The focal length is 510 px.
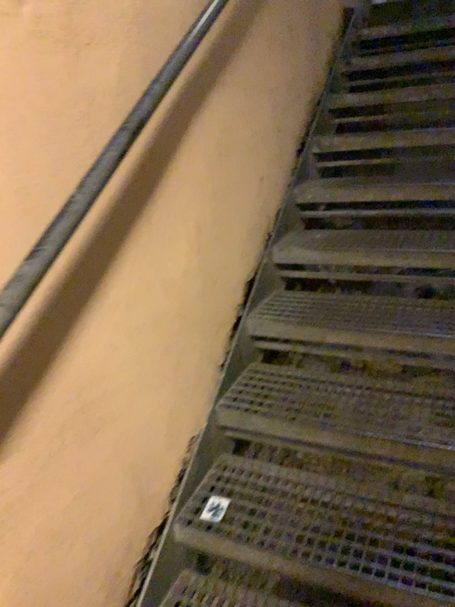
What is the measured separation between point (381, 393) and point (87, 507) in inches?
39.4

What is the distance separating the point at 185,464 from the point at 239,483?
174 mm

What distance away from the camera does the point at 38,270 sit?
2.74 feet

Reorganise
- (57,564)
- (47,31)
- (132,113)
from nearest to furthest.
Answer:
(47,31) < (57,564) < (132,113)

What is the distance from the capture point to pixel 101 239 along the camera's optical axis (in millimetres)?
1097

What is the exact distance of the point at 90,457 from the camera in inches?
42.8

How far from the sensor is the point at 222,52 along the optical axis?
1.60 m

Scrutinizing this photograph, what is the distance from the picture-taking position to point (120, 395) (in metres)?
1.17

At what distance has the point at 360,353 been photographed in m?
1.58

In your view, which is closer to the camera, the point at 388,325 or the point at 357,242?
the point at 388,325

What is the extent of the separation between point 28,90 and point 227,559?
1.28 m

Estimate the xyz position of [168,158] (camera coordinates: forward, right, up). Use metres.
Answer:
(1.33, -0.15, 0.36)

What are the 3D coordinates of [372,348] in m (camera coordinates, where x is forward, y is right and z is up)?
(1.53, 0.44, -0.16)

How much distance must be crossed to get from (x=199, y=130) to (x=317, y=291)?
735 millimetres

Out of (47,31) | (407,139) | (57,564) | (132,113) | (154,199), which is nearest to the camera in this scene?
(47,31)

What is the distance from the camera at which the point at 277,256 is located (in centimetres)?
183

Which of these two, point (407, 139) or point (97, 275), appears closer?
point (97, 275)

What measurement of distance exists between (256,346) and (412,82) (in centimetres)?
168

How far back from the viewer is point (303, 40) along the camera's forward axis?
2.35 metres

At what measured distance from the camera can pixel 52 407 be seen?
0.98 m

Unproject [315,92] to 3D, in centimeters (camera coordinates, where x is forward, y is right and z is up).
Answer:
(256, 45, 103)

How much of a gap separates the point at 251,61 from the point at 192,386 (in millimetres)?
1167

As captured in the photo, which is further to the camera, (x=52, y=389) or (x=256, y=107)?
(x=256, y=107)
